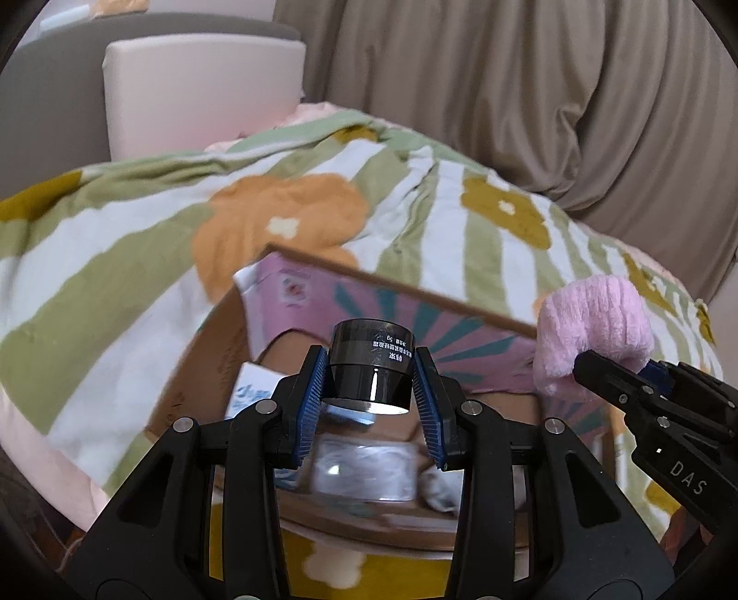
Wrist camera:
viewer distance to the small black jar:
0.096 meters
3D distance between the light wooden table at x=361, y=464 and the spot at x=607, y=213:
not visible
pixel of the open cardboard box:
x=222, y=350
